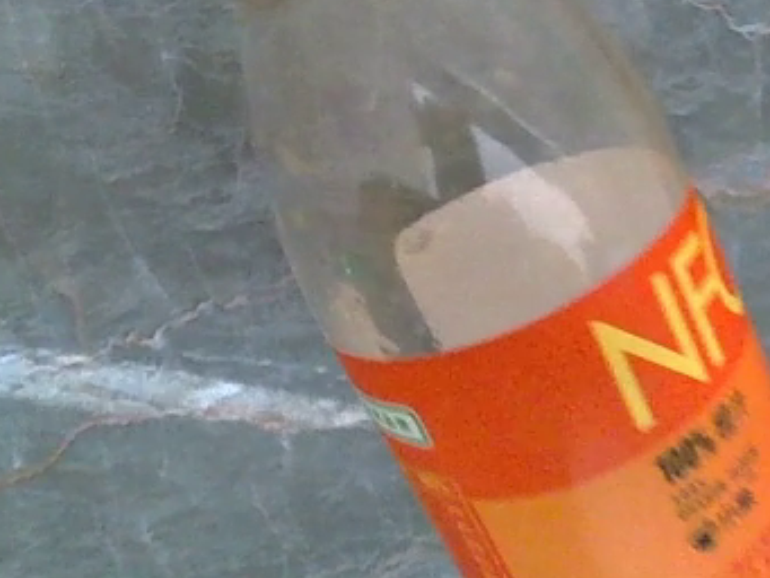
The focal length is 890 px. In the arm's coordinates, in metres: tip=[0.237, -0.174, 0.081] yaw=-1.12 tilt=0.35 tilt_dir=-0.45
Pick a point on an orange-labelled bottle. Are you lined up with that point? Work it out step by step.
Orange-labelled bottle: pixel (545, 398)
Where the gripper would land: (260, 304)
Error right in the picture ≈ 0.026 m
Error up in the picture ≈ 0.006 m (as if seen from straight overhead; perspective puts the point's pixel below the landing spot)
Picture right, in the arm's axes = (cos(yaw), sin(yaw)) = (cos(-1.12), sin(-1.12)) = (0.436, -0.900)
Picture up, in the arm's axes = (-sin(yaw), cos(yaw)) = (0.900, 0.436)
Move = error right × picture right + error up × picture up = 0.026 × (0.436, -0.900) + 0.006 × (0.900, 0.436) = (0.017, -0.021) m
Target = tip + move = (0.237, -0.174) + (0.017, -0.021) = (0.254, -0.195) m
Length of the move = √(0.017² + (-0.021)²) = 0.027 m
Lined up (within 0.02 m)? 0.027 ≥ 0.02, so no
